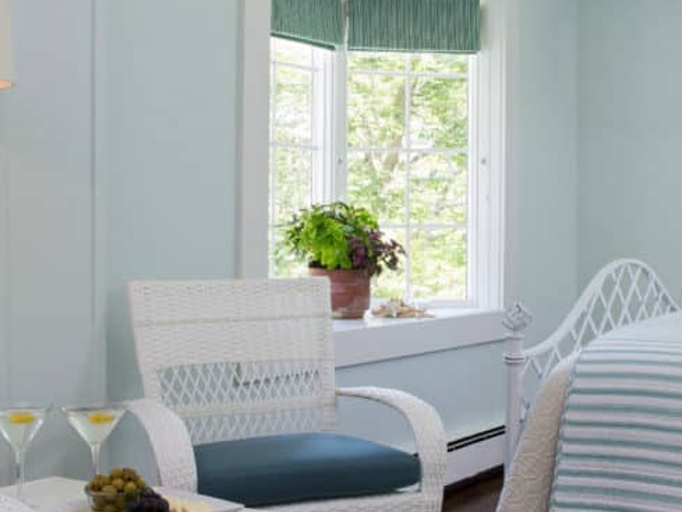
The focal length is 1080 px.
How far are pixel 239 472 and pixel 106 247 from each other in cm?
76

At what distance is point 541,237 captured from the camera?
4.66 meters

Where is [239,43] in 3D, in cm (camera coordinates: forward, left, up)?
(305, 29, 60)

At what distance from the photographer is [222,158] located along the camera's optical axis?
300 centimetres

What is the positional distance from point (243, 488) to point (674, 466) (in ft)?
2.91

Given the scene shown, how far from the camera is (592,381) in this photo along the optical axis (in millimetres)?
2322

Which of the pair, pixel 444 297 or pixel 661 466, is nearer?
pixel 661 466

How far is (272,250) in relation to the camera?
13.2 ft

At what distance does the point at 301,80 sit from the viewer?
413 centimetres

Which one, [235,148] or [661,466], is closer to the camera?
[661,466]

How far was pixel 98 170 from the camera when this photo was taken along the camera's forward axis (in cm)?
256

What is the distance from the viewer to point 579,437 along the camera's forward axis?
2294 millimetres

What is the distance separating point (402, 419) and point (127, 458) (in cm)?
132

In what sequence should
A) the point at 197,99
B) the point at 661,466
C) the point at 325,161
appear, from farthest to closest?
the point at 325,161
the point at 197,99
the point at 661,466

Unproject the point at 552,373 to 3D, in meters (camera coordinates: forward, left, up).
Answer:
(2.40, -0.48, -0.26)

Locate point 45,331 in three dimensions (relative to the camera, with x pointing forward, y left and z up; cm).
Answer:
(245, 67, -17)

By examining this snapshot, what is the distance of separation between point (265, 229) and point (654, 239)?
2236 millimetres

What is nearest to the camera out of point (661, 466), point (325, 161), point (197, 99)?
point (661, 466)

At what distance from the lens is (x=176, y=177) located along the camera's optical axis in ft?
9.39

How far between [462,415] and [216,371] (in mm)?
1488

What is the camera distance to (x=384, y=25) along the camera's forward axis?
427 centimetres

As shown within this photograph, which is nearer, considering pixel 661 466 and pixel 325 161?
pixel 661 466

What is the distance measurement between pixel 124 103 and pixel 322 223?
122cm
